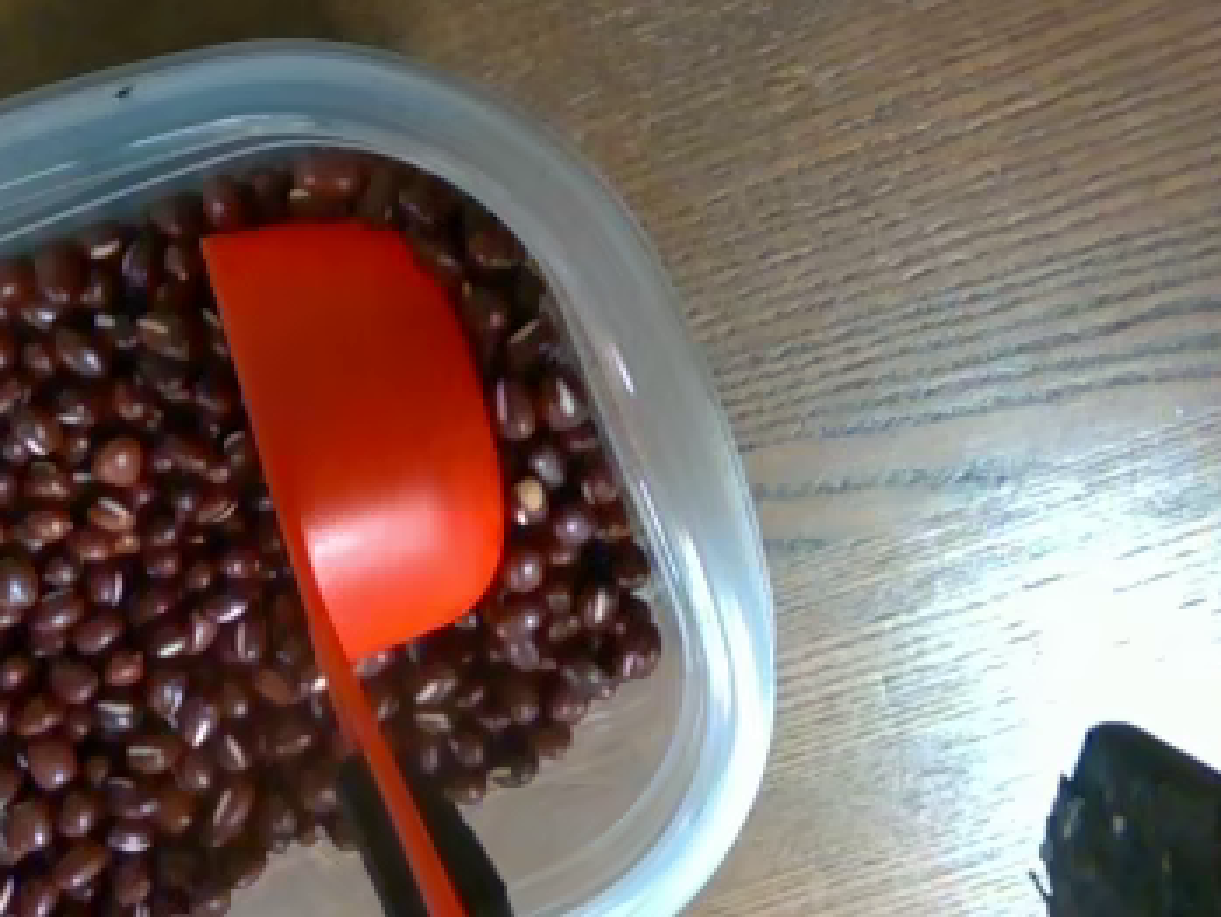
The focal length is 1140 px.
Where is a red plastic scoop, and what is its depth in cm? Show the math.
Pixel: (355, 372)
Opposite edges: (309, 620), (491, 569)
Apparent size = sqrt((491 - 309)^2 + (620 - 569)^2) = 189 px
Real size ≈ 2.4 cm
Depth = focal length * real size / apparent size = 1140 * 2.4 / 189 = 14.5 cm
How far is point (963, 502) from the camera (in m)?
0.20
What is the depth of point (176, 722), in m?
0.16
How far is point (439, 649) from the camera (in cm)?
15.9
